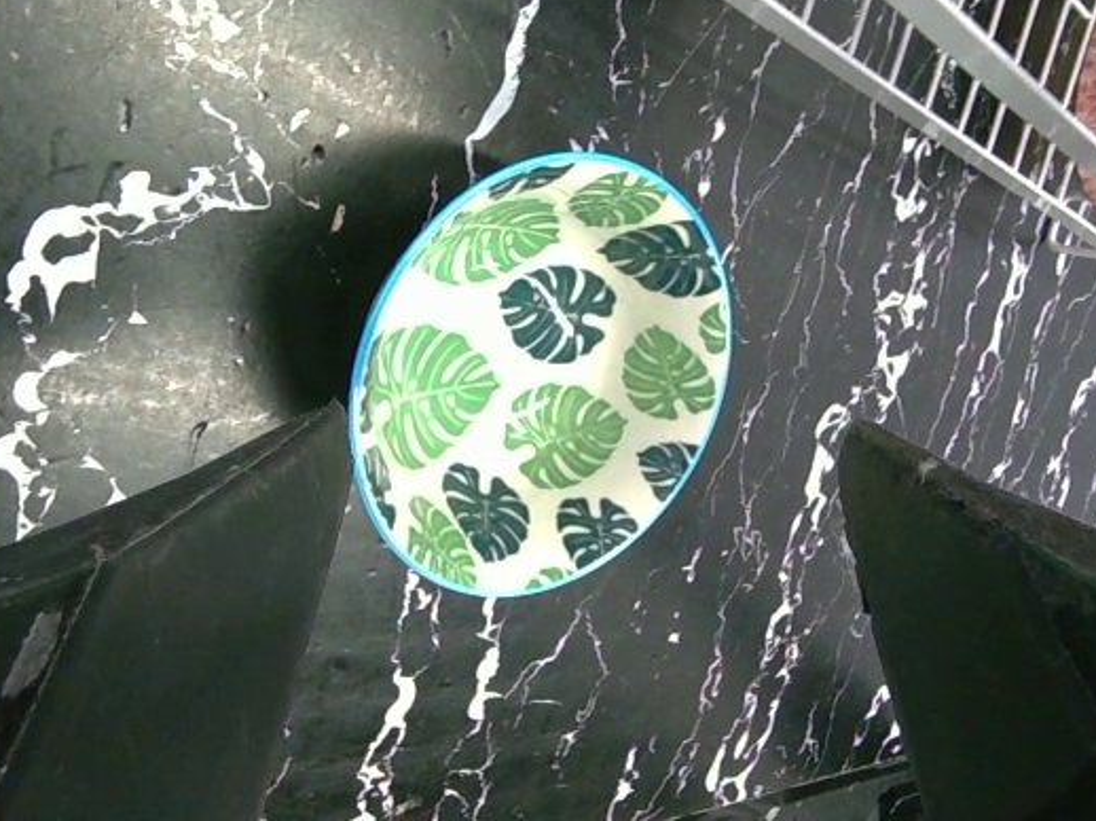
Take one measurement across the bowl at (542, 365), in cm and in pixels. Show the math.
Actual size ≈ 11.9 cm
Edge pixels: (417, 572), (661, 181)
Size in pixels = √((661 − 417)² + (572 − 181)²) = 461 px
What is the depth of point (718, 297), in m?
0.25
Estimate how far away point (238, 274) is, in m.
0.22
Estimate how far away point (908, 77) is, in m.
0.37
